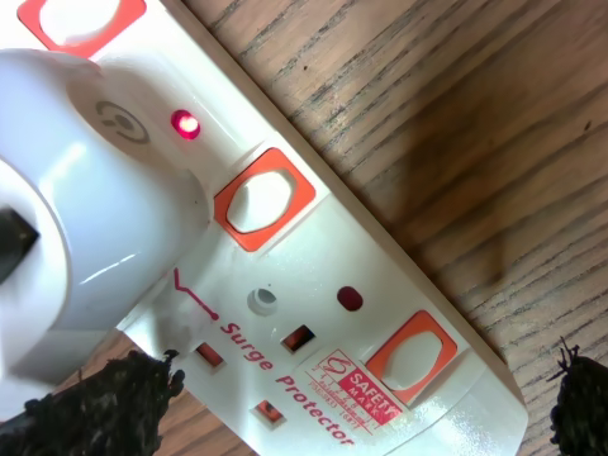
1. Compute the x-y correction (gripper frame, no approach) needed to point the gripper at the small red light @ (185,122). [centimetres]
4.0 centimetres left and 5.4 centimetres up.
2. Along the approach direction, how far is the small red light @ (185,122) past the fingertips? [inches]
0.8 inches.
